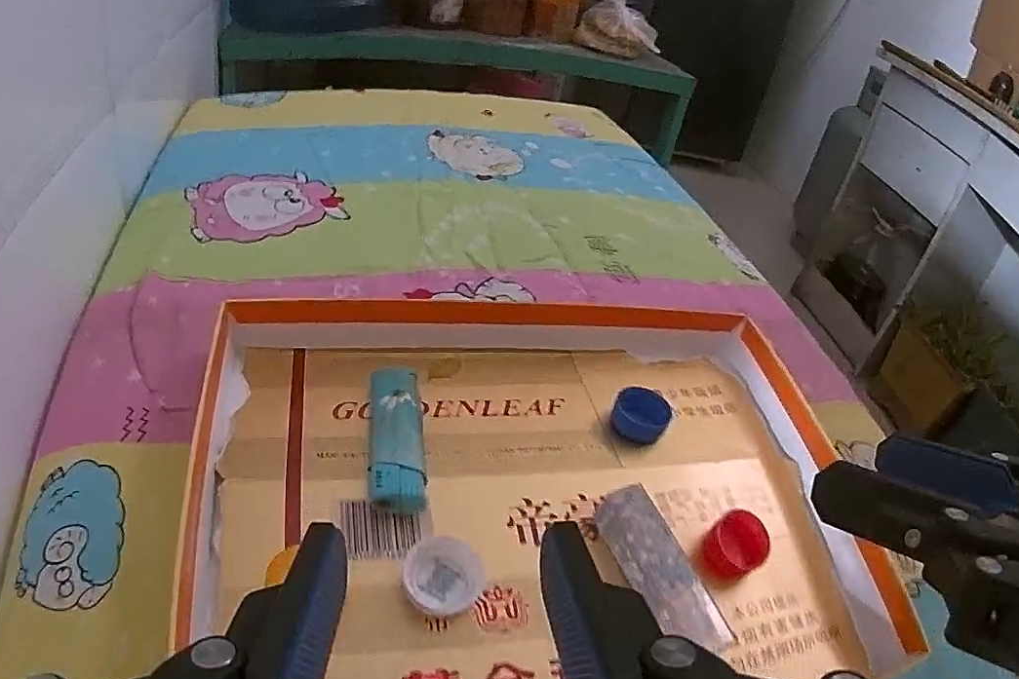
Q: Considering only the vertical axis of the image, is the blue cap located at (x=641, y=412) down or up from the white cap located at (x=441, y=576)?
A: up
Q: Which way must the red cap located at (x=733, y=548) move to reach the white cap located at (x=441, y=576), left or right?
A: left
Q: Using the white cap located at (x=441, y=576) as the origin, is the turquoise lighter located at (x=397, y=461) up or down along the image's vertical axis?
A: up
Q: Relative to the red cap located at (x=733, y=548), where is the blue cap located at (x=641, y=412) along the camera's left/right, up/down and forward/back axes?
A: left by 3.3 cm / up by 6.1 cm / forward by 4.5 cm
